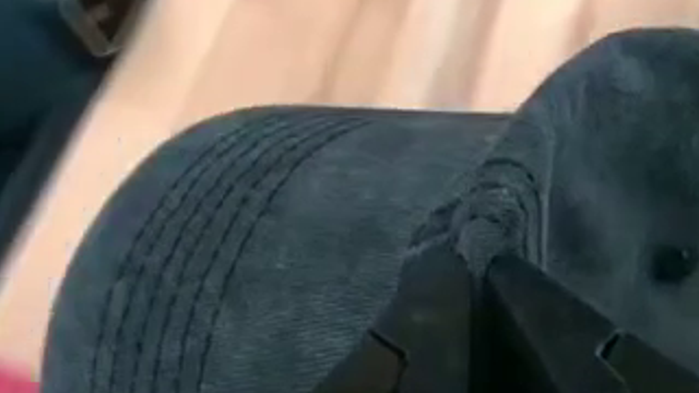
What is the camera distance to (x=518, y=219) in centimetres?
10.6

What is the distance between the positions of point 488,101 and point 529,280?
0.260m

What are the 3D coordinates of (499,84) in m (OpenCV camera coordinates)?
(0.074, -0.055, 0.345)

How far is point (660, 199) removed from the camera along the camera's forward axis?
127mm

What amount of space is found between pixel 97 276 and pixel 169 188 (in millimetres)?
20

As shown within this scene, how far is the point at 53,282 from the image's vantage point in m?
0.327

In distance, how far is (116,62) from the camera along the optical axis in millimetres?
374

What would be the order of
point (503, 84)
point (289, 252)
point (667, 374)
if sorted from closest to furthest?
1. point (667, 374)
2. point (289, 252)
3. point (503, 84)

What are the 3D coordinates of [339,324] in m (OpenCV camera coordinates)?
(-0.001, 0.020, 0.113)

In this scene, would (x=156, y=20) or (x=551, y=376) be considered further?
(x=156, y=20)

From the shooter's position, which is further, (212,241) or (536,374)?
(212,241)

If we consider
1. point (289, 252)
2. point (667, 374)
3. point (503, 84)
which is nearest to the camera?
point (667, 374)

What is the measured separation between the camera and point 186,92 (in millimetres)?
362

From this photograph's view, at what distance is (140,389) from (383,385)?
0.067 m

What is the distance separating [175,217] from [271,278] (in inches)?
0.92

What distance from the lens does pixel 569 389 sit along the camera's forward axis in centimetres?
6.5

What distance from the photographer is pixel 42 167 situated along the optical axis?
1.158 feet

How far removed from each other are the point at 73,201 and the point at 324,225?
252 millimetres

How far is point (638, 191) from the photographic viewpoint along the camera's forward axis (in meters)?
0.125

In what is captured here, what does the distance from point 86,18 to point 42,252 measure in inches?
4.33

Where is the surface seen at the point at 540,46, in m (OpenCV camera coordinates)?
(0.097, -0.075, 0.351)

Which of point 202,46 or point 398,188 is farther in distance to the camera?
point 202,46

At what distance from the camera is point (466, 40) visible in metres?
0.357
